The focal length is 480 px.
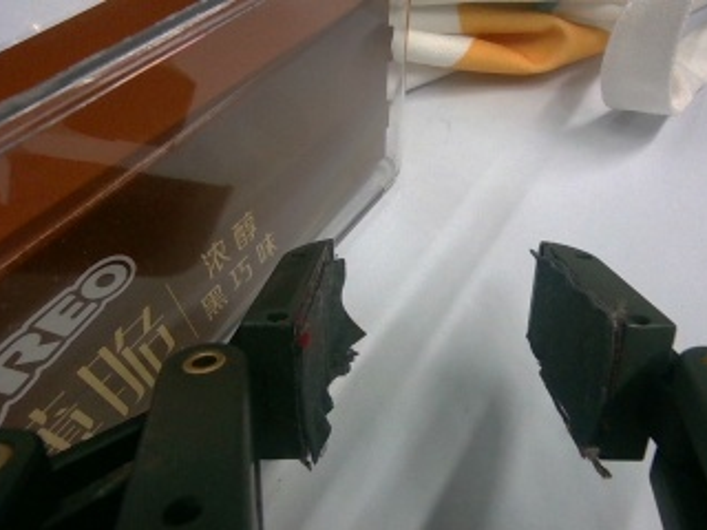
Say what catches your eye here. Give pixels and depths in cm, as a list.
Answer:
- Oreo box (89,221): 7.4 cm

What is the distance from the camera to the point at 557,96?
0.186m

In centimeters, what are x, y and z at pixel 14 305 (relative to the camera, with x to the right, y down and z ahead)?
(-4.7, 0.6, 7.0)

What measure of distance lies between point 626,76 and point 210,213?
0.136 metres

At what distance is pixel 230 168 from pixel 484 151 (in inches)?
4.12

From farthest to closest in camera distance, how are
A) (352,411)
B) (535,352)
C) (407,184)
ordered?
(407,184) > (352,411) > (535,352)

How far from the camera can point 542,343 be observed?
0.292 ft

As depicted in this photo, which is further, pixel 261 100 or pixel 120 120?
pixel 261 100

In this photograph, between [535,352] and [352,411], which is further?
[352,411]

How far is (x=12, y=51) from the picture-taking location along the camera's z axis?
0.097 m

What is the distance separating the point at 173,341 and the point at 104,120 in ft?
0.156

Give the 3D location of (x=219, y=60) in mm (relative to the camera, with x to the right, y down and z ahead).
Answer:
(-22, -34, 81)

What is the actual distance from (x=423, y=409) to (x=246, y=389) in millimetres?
66

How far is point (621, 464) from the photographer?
0.104m

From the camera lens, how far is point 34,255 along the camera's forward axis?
69 mm

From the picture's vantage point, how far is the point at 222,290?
10.7 cm

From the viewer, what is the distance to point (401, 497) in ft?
0.338

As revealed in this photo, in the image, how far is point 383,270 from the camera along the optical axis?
0.457 ft
